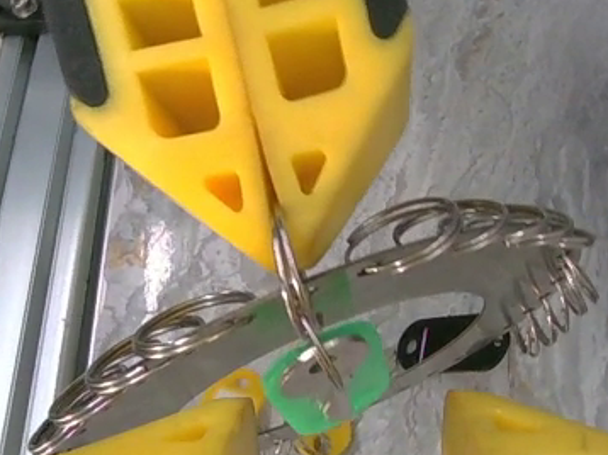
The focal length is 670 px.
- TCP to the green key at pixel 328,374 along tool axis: 20 mm
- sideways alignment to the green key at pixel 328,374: Left by 4 mm
